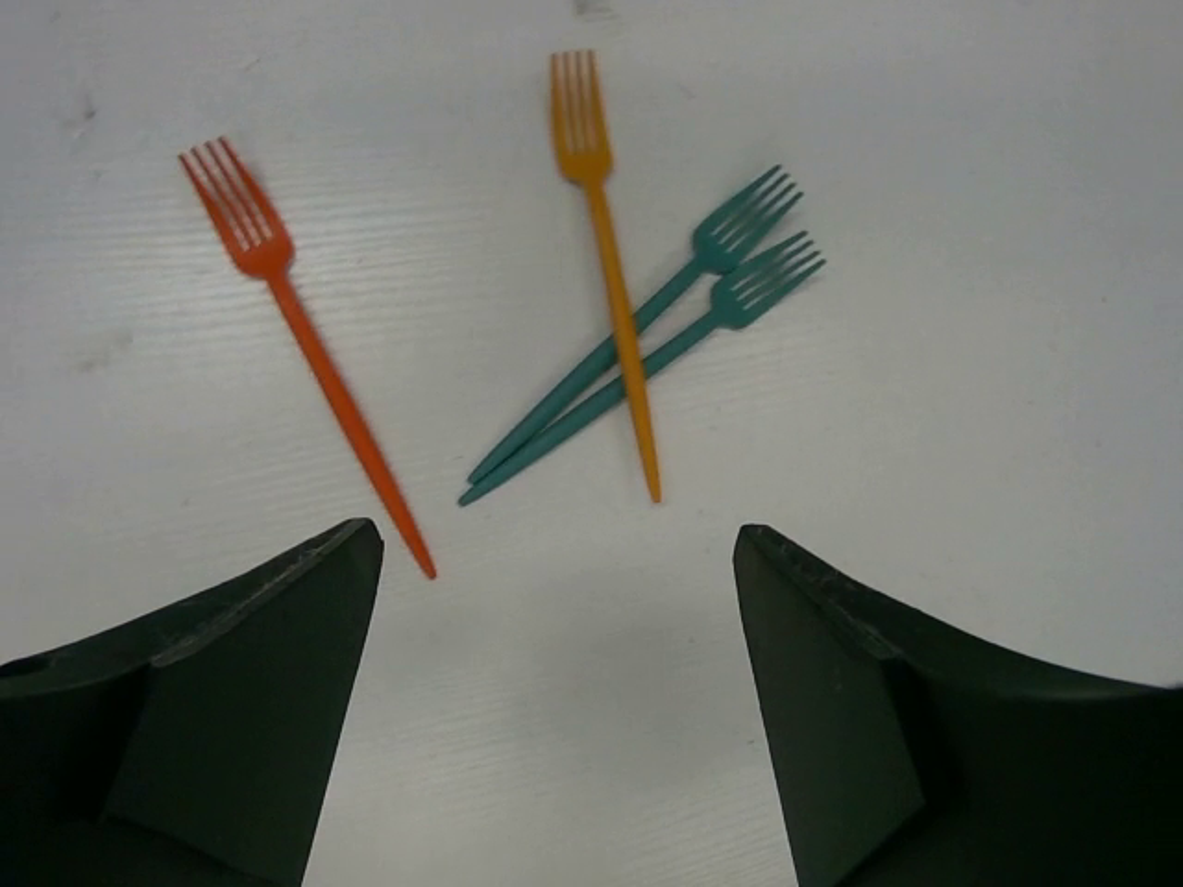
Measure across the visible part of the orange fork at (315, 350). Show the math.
True span ~ 18.1 cm
Endpoints: (205, 142), (434, 575)
Apparent span = sqrt((434 - 205)**2 + (575 - 142)**2) = 490 px
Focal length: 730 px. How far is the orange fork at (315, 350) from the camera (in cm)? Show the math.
Distance = focal length * true span / apparent span = 730 * 18.1 / 490 = 27.0 cm
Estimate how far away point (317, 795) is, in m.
0.118
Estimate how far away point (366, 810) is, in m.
0.285
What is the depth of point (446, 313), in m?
0.283
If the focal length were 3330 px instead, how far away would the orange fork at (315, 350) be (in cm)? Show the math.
Distance = focal length * true span / apparent span = 3330 * 18.1 / 490 = 123.0 cm
